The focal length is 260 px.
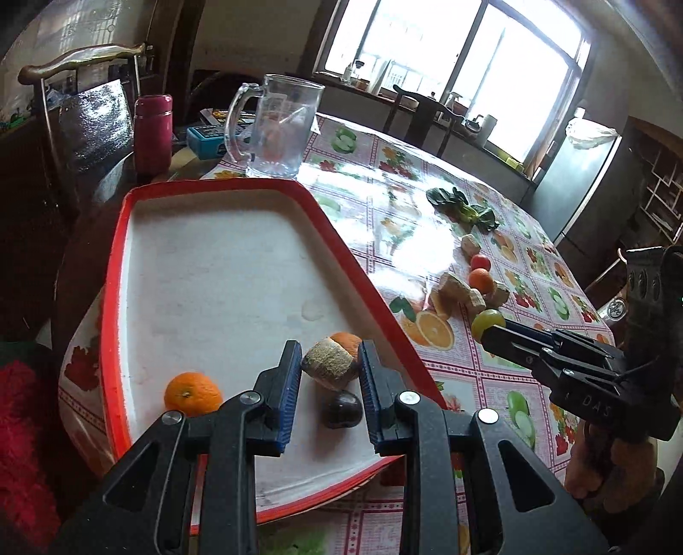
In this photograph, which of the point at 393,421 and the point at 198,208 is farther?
the point at 198,208

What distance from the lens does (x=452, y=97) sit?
127.2cm

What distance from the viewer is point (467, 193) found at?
1.761 feet

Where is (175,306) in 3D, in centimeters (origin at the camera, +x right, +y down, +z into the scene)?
(-11.9, 2.1, 18.0)

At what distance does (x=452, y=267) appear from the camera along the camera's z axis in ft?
1.120

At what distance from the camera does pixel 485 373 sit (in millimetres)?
226

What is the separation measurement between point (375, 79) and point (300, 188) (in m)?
1.555

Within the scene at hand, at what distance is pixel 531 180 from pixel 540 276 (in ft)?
5.321

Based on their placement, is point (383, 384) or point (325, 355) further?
point (325, 355)

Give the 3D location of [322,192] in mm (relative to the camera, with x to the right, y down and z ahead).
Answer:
(-9, -127, 370)

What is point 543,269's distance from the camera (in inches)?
18.29

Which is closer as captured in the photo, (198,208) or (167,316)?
(167,316)

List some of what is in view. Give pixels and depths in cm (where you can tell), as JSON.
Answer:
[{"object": "dark purple round fruit", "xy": [342, 409], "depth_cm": 14.6}, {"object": "red-rimmed white tray", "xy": [114, 273], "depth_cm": 15.3}, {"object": "clear glass mug", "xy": [273, 128]}]

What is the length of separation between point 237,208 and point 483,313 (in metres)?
0.267

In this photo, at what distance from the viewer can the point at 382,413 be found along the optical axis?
7.3 centimetres

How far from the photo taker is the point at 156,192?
23.0cm

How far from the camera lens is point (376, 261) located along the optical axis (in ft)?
0.971

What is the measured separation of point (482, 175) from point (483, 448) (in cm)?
194.1
